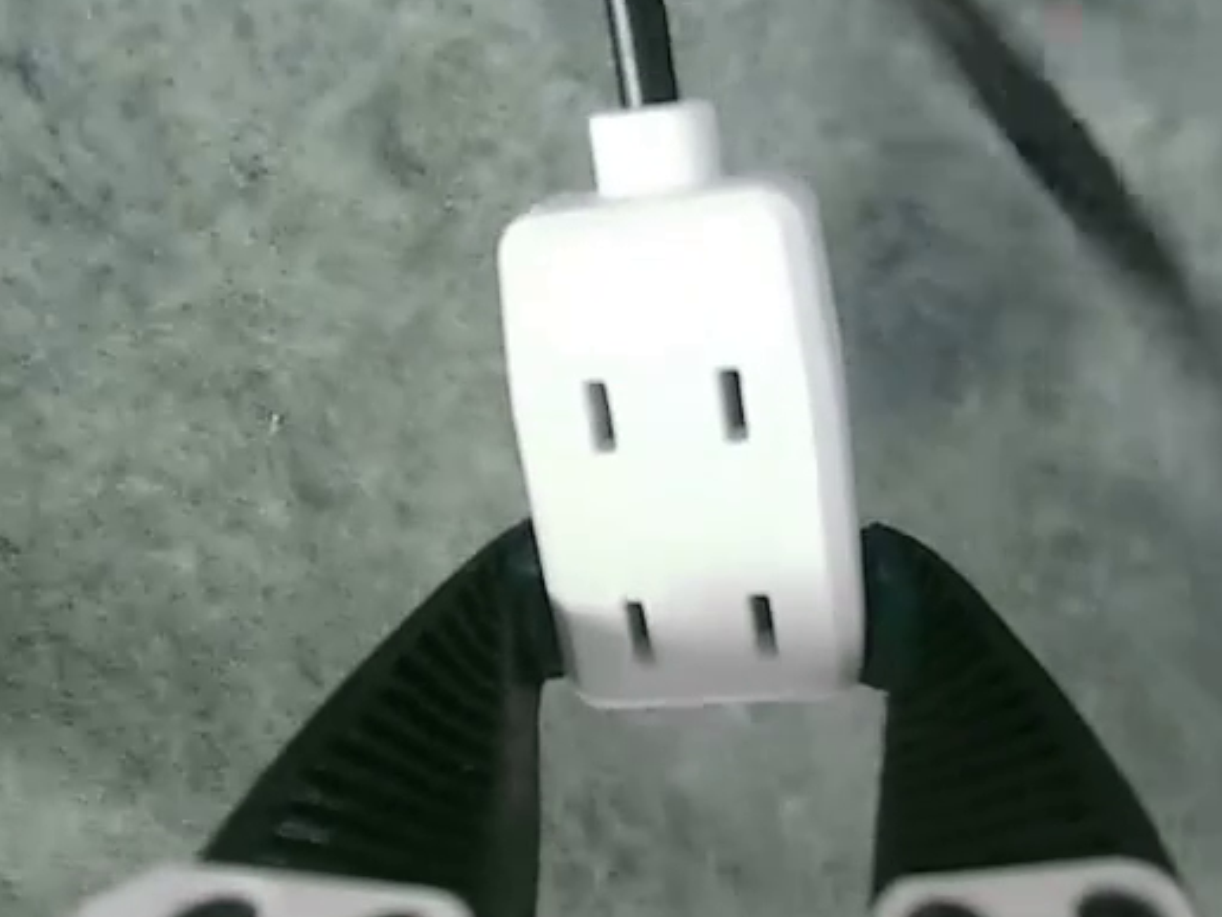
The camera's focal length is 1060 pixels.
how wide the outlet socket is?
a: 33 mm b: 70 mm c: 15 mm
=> a: 33 mm
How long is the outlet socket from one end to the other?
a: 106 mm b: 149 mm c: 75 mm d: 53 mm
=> d: 53 mm
